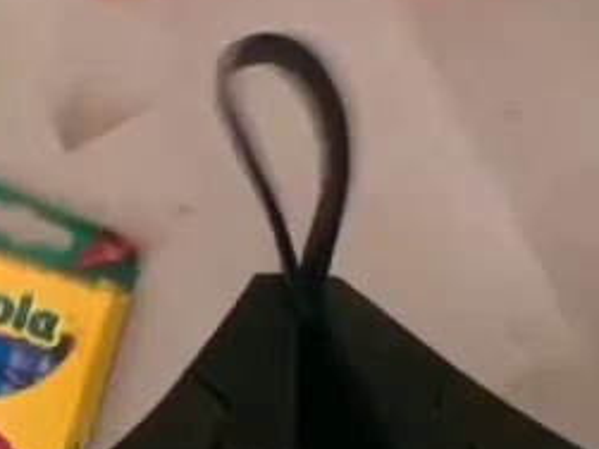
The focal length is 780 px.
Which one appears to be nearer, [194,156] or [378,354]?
[378,354]

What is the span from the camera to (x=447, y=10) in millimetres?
194

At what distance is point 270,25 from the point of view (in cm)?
19.9

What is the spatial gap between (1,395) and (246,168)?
0.083m

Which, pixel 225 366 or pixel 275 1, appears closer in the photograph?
pixel 225 366

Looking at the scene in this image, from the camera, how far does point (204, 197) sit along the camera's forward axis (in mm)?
198

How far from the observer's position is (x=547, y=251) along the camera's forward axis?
0.617 feet

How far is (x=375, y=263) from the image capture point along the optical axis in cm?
19.2

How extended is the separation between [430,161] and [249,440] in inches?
5.42

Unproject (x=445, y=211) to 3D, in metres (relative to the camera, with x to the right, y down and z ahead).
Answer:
(0.035, -0.003, 0.191)

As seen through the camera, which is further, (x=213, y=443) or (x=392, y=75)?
(x=392, y=75)

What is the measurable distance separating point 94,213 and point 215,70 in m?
0.049

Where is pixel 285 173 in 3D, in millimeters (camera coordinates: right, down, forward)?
(-4, -13, 197)

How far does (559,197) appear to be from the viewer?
0.618 ft

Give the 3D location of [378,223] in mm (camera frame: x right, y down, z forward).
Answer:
(19, -1, 193)

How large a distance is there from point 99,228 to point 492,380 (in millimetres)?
104

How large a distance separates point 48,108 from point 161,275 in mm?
55

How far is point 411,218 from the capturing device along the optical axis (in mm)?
192

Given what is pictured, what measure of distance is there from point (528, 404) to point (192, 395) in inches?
5.28

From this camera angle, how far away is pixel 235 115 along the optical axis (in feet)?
0.653

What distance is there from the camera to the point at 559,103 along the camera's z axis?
0.190 metres
